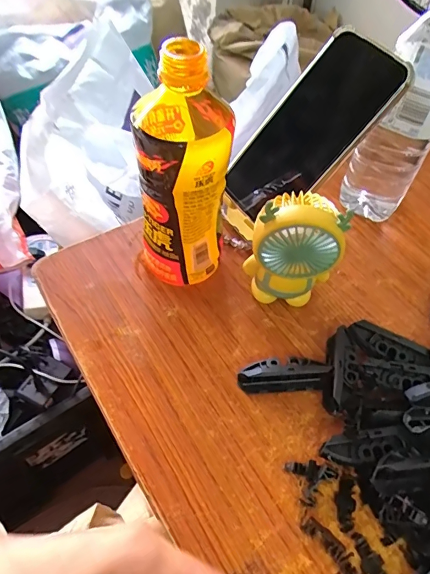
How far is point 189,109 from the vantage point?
32.5 centimetres

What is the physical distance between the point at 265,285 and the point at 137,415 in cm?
14.6

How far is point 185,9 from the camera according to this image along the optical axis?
1.516m

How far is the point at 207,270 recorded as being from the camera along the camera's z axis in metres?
0.381

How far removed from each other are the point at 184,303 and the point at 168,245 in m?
0.056

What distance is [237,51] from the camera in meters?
1.076

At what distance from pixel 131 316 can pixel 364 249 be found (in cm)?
24.0

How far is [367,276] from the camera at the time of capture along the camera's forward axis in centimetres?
40.9

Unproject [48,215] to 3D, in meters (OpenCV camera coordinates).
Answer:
(-0.178, -0.076, 0.455)

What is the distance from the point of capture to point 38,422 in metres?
0.592

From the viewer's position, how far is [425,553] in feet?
0.841

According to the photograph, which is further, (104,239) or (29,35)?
(29,35)

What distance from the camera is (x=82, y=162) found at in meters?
0.626

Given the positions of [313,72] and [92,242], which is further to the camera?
[92,242]

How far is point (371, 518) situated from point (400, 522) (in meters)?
0.021

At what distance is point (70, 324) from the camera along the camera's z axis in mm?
357

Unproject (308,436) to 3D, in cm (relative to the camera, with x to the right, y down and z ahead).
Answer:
(6.8, 11.0, 31.3)

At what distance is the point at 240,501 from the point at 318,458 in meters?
0.063

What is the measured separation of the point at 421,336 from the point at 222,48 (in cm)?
94.8

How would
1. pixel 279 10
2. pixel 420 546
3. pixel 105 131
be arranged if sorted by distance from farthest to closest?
1. pixel 279 10
2. pixel 105 131
3. pixel 420 546

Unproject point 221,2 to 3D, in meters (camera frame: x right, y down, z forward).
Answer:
(0.022, -0.924, 1.388)

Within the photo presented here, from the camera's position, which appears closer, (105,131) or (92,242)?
(92,242)

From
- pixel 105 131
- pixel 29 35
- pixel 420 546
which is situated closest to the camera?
pixel 420 546
